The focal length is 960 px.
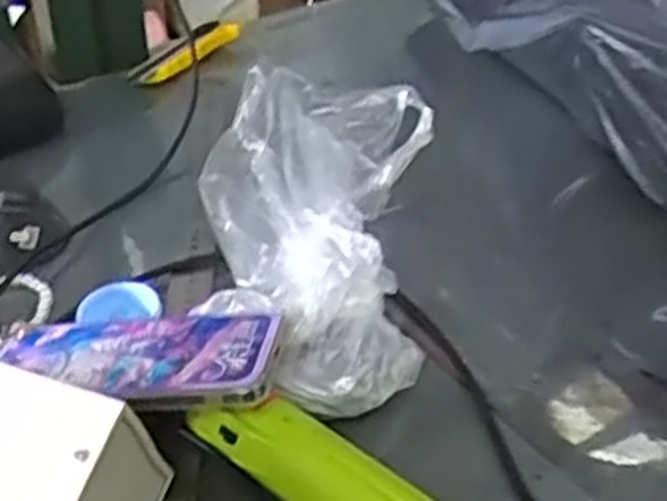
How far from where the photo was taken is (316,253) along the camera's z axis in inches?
20.54

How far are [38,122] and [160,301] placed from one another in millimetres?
274

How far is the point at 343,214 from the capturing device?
534 millimetres

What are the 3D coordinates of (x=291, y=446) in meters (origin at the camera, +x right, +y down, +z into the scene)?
(-0.020, 0.095, 0.465)

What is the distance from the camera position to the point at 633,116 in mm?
656

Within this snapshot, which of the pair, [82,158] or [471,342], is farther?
[471,342]

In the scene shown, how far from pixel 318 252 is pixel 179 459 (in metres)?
0.134

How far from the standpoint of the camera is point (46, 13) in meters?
0.850

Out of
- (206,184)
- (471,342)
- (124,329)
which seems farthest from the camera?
(471,342)

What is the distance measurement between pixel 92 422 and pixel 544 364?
0.820 meters

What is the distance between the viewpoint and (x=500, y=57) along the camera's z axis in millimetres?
874

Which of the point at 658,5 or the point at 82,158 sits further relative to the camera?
the point at 82,158

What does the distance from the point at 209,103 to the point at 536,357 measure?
0.518m

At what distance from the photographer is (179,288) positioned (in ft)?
2.025

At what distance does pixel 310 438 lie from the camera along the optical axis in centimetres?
47.0

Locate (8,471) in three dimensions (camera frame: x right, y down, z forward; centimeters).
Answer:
(-12.6, 8.6, 37.2)

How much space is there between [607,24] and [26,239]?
1.425 feet

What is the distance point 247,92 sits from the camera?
614 millimetres

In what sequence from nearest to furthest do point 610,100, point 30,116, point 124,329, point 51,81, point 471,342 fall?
point 124,329
point 610,100
point 30,116
point 51,81
point 471,342

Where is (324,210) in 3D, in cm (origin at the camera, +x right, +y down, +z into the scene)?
(-0.5, -2.2, 53.5)

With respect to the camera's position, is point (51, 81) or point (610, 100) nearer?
point (610, 100)

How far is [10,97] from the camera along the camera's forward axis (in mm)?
776

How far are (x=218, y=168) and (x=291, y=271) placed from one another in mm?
112
